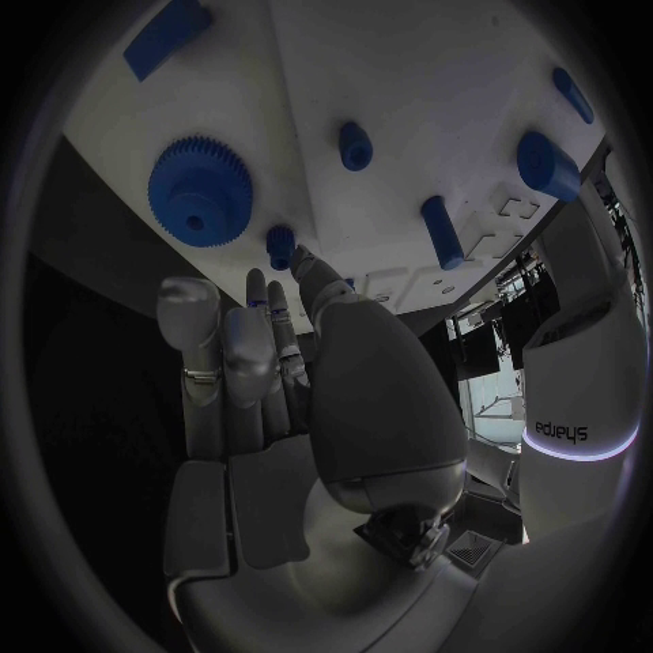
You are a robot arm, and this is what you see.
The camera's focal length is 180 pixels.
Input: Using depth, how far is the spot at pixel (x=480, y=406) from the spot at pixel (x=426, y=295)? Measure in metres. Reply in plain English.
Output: Measured point to point, the spot at pixel (x=480, y=406) and the spot at pixel (x=426, y=295) are 3.248 m apart.
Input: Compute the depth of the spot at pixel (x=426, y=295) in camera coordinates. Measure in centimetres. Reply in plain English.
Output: Relative to the camera, the spot at pixel (x=426, y=295) sits at a depth of 26.5 cm.
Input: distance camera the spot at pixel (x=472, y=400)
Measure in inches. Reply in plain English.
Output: The distance from the camera to the spot at pixel (x=472, y=400) is 90.8 in.
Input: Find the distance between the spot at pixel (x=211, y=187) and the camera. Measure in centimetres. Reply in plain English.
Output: The camera sees the spot at pixel (x=211, y=187) at a depth of 6.9 cm.
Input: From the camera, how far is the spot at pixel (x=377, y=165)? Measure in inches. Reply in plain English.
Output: Seen from the camera, the spot at pixel (x=377, y=165) lies at a depth of 3.0 in.
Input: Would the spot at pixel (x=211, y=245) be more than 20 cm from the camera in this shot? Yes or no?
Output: No
